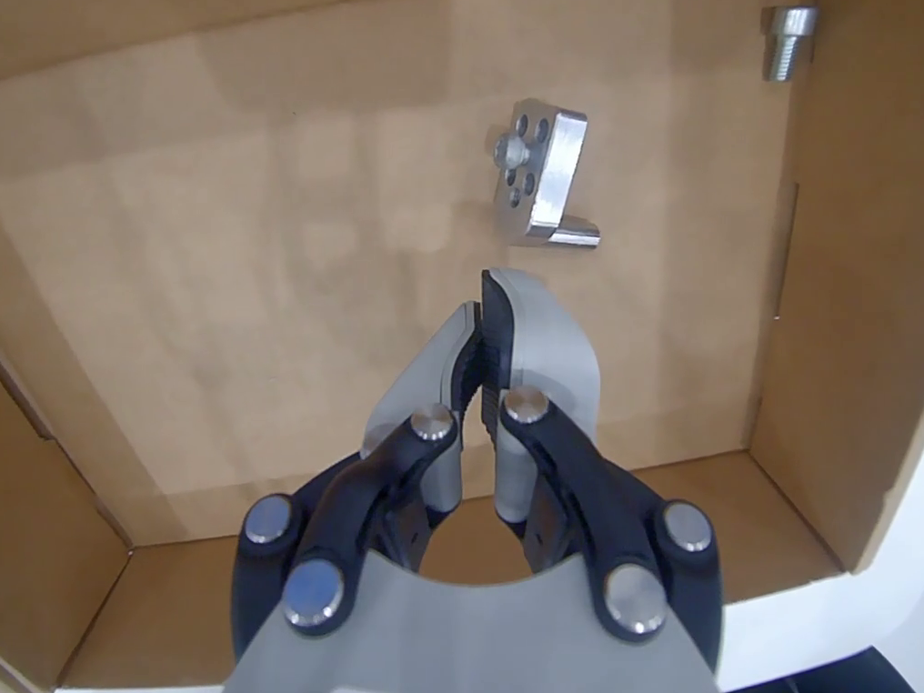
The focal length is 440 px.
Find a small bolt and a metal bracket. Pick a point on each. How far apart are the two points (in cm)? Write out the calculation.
Small bolt: at (792, 24), depth ≈ 12.8 cm
Metal bracket: at (537, 154), depth ≈ 11.9 cm
Difference across the image ≈ 8.9 cm
Depth difference = 12.8 - 11.9 = 0.9 cm
Straight-line distance = √(difference across the image² + depth difference²) = √(8.9² + 0.9²) = 8.9 cm
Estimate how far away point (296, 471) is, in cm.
18.5
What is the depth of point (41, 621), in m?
0.14
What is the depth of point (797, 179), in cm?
15.4
